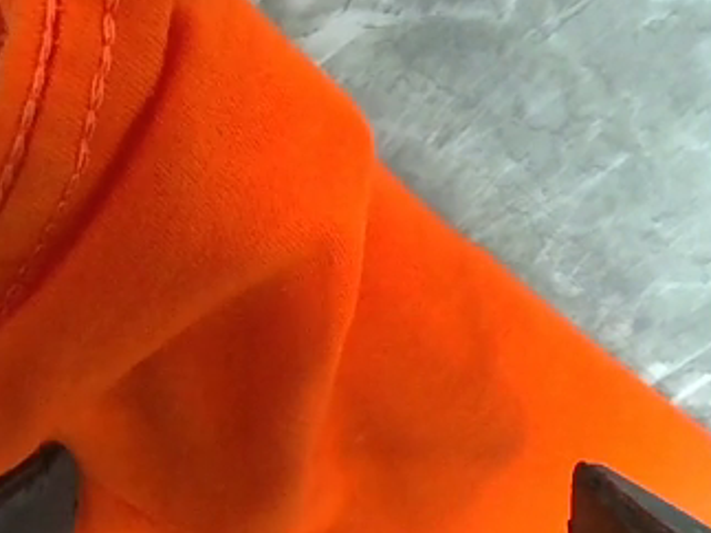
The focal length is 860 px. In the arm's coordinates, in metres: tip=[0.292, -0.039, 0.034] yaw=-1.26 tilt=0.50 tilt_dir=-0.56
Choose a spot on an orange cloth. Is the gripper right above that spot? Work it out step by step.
Orange cloth: pixel (100, 225)
Where the gripper would land: (297, 440)
Offset right in the picture ≈ -0.029 m
Offset up in the picture ≈ 0.053 m
Picture right, in the arm's axes = (cos(yaw), sin(yaw)) = (cos(-1.26), sin(-1.26)) = (0.306, -0.952)
Picture up, in the arm's axes = (-sin(yaw), cos(yaw)) = (0.952, 0.306)
Move = offset right · picture right + offset up · picture up = -0.029 · (0.306, -0.952) + 0.053 · (0.952, 0.306) = (0.042, 0.044) m
New position = tip + move = (0.292, -0.039) + (0.042, 0.044) = (0.334, 0.005) m
Distance to move = √(0.042² + 0.044²) = 0.061 m
Lined up (within 0.02 m)? 0.061 ≥ 0.02, so no
